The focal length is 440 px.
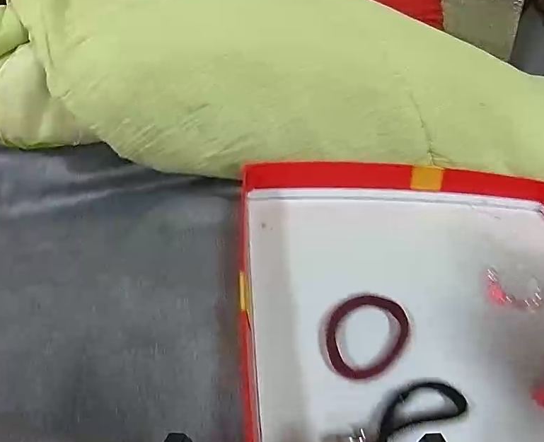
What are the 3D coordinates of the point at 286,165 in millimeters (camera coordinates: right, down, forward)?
(10, -40, 315)

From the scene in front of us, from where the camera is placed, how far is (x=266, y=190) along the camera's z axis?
1.051 feet

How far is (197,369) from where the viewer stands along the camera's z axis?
0.209m

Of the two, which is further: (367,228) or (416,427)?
(367,228)

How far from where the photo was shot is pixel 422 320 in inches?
8.97

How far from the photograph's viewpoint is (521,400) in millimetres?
183

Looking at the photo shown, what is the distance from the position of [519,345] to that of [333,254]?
0.419 ft

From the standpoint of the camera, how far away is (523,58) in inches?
34.91

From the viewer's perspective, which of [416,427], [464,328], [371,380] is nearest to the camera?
[416,427]

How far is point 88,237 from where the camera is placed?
1.005 feet

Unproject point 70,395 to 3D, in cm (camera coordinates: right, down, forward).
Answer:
(-10.5, 8.3, 19.1)

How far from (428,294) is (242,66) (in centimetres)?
19.5

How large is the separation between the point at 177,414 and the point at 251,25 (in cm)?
25.6

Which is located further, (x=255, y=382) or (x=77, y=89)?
(x=77, y=89)

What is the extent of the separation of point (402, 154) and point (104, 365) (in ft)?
0.831

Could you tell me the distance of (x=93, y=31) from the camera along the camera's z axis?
0.914 ft

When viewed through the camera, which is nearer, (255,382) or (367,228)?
(255,382)

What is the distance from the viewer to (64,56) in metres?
0.275

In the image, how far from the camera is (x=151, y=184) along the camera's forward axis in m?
0.362

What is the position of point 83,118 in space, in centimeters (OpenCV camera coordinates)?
(-13.5, -8.1, 29.1)

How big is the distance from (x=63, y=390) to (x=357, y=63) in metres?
0.281

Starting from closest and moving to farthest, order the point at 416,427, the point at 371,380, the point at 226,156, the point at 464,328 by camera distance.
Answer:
the point at 416,427
the point at 371,380
the point at 464,328
the point at 226,156

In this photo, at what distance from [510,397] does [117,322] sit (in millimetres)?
221
